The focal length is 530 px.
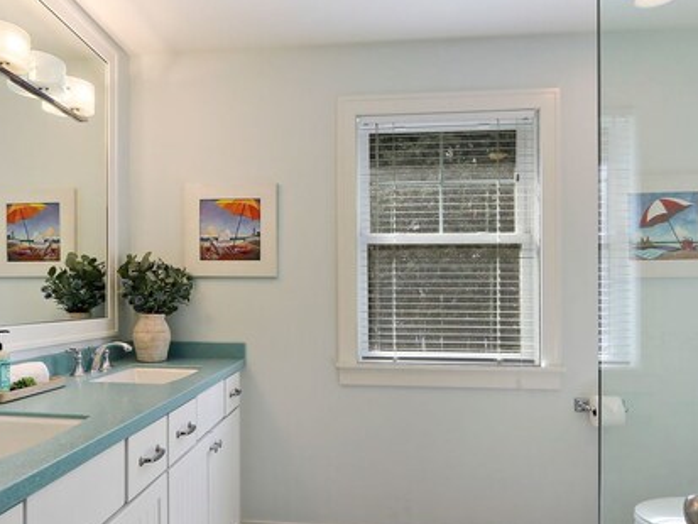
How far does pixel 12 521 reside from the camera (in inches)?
35.4

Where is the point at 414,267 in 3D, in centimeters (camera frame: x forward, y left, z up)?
(264, -31, -3)

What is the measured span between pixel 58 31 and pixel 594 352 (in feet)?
8.84

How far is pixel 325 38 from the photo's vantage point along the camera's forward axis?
2.54 meters

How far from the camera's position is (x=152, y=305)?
2390 mm

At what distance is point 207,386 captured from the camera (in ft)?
6.54

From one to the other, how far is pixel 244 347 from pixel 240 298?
242 mm

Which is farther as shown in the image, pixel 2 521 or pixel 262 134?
pixel 262 134

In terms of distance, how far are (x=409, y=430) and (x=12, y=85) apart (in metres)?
2.20

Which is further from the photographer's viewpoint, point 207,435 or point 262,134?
point 262,134

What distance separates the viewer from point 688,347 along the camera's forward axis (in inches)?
52.3

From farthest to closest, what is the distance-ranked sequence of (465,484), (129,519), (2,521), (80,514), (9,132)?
(465,484)
(9,132)
(129,519)
(80,514)
(2,521)

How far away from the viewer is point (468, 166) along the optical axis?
8.69 feet

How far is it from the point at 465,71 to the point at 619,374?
1.60 m

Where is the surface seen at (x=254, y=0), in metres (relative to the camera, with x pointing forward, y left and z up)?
(2.20, 0.40, 1.08)

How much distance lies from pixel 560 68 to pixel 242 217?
5.38 feet

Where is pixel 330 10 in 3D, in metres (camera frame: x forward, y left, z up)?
(2.30, 0.09, 1.07)

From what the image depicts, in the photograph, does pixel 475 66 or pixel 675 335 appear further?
pixel 475 66

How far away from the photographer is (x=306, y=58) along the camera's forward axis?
2622 millimetres

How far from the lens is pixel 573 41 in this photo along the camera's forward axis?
2.60 meters

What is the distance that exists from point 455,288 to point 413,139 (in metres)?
0.76

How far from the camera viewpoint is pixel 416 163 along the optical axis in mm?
2661

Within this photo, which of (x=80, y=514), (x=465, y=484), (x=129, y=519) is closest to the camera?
(x=80, y=514)
